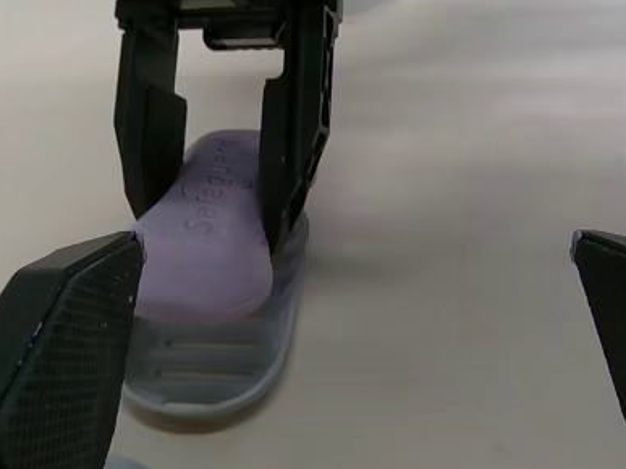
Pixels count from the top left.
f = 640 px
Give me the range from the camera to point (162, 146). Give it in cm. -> 19.8 centimetres
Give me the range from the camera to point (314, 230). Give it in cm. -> 22.8 centimetres
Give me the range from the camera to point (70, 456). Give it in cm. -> 7.1 centimetres
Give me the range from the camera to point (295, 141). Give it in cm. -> 18.1 centimetres
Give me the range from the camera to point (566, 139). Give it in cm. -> 25.3 centimetres
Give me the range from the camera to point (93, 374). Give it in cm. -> 7.8 centimetres
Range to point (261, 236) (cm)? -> 18.4 centimetres
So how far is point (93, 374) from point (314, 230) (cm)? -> 15.4 centimetres
